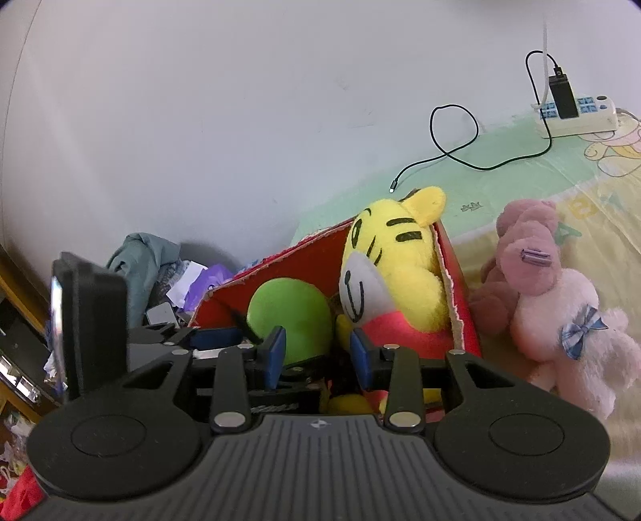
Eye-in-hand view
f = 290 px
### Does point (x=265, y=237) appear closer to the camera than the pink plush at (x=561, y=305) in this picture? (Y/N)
N

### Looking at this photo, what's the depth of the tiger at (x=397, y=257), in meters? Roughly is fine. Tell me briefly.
The z-distance from the camera to the tiger at (x=397, y=257) is 0.17 m.

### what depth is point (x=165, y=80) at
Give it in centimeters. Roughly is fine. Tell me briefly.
The distance from the camera to point (x=165, y=80) is 55 cm.

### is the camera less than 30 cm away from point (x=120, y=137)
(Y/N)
N

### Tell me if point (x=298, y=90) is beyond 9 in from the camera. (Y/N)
Y

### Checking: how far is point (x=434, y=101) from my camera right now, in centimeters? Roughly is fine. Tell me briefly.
Relative to the camera, point (x=434, y=101) sits at a depth of 50 cm.

